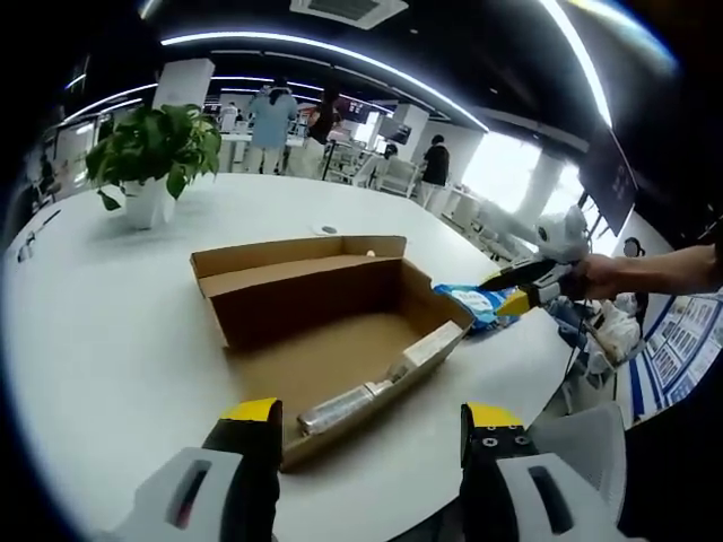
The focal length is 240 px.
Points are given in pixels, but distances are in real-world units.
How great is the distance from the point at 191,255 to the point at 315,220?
392 mm

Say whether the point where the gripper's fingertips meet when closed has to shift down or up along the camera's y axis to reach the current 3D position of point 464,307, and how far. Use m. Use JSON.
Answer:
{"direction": "up", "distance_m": 0.031}

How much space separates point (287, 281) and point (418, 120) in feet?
20.153

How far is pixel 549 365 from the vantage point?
0.433m

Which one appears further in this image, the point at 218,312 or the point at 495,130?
the point at 495,130

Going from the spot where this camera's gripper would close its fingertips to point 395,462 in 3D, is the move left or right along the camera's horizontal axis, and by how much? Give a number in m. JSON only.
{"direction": "right", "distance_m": 0.027}

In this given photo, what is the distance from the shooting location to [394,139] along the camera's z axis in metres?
2.997

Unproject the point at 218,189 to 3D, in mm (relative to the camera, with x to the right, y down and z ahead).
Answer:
(-513, -350, 616)

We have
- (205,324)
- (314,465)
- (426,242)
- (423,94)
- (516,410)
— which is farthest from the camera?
(423,94)

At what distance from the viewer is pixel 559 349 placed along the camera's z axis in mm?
512

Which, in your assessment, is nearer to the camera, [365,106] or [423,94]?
[365,106]

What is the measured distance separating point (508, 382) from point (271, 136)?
2.806 m

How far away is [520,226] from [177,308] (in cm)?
449.1

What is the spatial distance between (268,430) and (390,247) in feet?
1.179

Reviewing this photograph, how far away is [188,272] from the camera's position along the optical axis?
0.306m

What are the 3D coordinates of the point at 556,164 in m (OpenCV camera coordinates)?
(3.307, -2.337, 2.832)

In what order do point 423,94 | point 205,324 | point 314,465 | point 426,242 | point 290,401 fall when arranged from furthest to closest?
point 423,94 > point 426,242 > point 205,324 > point 290,401 > point 314,465

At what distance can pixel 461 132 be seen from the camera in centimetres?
421.5

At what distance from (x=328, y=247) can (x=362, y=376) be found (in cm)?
26.5

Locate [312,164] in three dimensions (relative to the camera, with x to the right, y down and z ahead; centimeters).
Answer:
(-73.0, -157.6, 251.8)

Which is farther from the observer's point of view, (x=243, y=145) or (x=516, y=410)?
(x=243, y=145)

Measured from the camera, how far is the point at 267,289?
0.230 meters

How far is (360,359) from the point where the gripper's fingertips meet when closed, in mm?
177

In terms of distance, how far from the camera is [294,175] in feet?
8.550

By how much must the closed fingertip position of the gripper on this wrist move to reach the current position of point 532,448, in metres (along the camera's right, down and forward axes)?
(0.062, 0.007, -0.066)

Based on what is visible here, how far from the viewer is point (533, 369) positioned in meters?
0.401

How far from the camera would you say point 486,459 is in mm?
60
